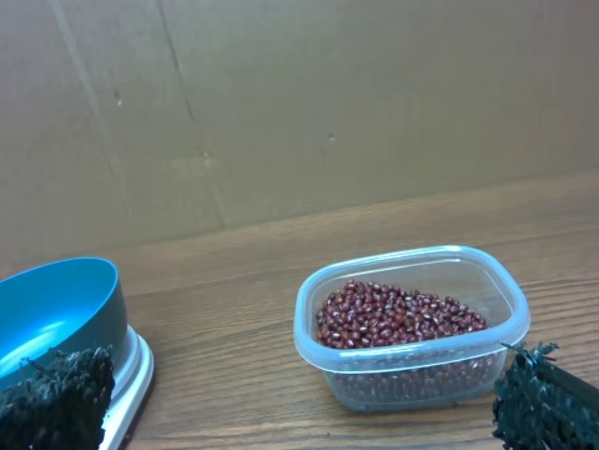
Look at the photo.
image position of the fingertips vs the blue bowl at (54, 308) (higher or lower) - Lower
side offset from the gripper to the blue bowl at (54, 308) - Left: 0.254 metres
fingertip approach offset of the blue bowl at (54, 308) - 0.249 metres
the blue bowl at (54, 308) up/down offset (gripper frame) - Down: 0.167 metres
